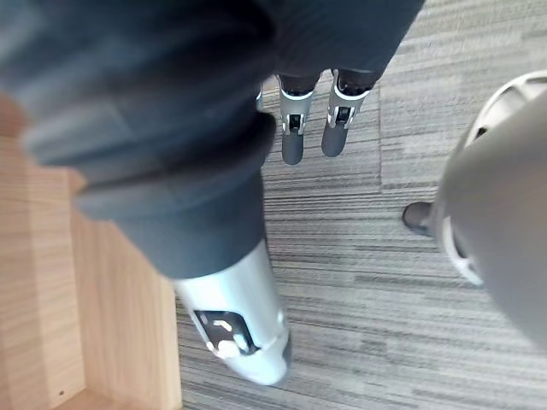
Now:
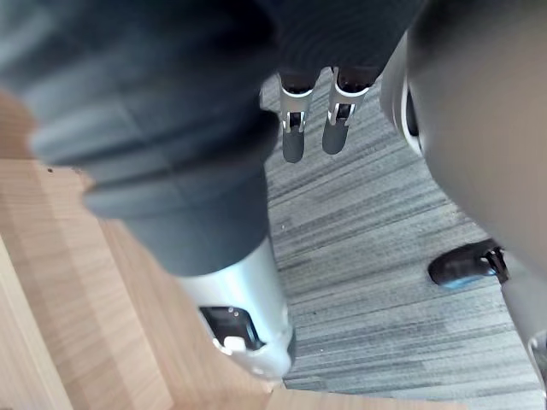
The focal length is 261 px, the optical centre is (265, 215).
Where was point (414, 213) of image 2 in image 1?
[331, 326]
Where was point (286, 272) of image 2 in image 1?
hidden
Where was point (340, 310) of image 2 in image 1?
hidden
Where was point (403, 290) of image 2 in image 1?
[300, 380]
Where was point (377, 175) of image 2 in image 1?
[314, 281]
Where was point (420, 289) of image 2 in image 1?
[312, 385]
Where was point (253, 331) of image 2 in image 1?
on the gripper
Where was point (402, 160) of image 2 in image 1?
[338, 279]
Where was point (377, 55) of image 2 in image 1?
on the gripper
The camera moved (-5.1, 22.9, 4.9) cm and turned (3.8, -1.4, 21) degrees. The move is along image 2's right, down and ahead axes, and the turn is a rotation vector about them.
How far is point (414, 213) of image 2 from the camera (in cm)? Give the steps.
In image 1: (331, 326)
Lens distortion: small
Corrected for the turn = (331, 326) rotated by (-3.8, 1.4, -21) degrees = (380, 314)
Shift in y = 314 - 213 = 101 px
Pixels from centre = 314 - 215 = 99 px
Depth = (focal length * move down - pixels from centre * move ahead) / shift = (261 * 22.9 - 99 * 4.9) / 101 = (5976.9 - 485.1) / 101 = 5491.8 / 101 = 54.4 cm
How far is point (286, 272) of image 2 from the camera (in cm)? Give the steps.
In image 1: hidden, so can't triangulate
Estimated depth: about 68.6 cm
